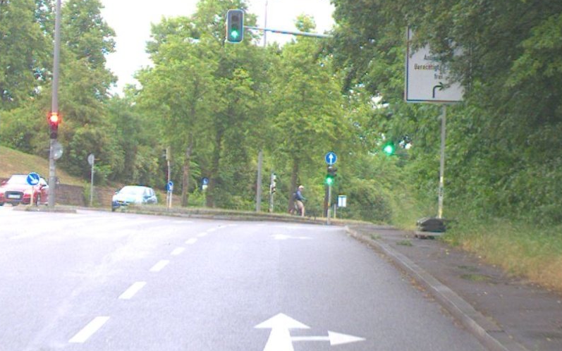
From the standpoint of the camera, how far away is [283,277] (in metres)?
28.9

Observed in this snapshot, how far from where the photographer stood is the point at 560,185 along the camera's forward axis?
113ft

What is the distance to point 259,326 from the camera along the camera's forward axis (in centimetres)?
2067

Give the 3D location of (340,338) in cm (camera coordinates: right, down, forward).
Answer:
(49, 131, 1952)

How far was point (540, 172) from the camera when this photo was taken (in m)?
40.0

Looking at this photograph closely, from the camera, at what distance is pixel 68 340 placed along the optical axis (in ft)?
62.5

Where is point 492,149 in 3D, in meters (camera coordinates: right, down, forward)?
(3.82, -0.47, 43.62)

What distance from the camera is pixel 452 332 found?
20691 mm

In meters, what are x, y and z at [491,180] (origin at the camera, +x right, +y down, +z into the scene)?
(3.96, 0.10, 45.38)

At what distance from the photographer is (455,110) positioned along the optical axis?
53.3 meters

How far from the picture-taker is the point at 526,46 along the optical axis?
3687cm

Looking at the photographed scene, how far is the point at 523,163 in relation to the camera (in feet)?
133
